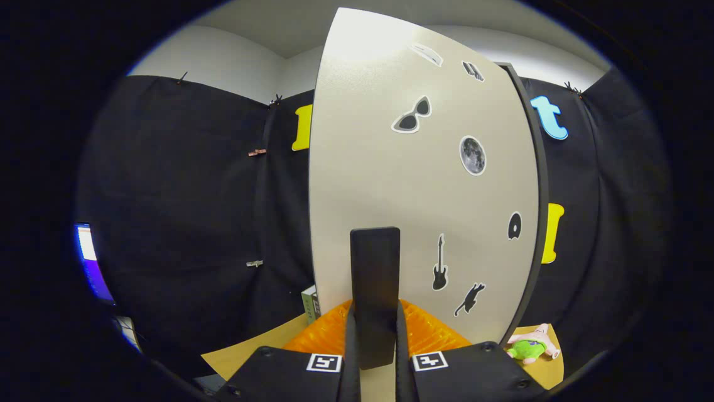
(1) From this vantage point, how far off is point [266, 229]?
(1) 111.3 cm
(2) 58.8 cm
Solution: (1)
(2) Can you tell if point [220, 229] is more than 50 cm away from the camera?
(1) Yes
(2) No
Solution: (1)
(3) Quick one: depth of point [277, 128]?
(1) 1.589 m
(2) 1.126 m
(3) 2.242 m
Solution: (2)
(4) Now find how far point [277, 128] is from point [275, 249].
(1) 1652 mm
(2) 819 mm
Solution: (2)
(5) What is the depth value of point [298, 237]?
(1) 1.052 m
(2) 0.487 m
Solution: (1)
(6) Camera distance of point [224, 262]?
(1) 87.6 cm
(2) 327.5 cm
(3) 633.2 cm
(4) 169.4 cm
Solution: (1)
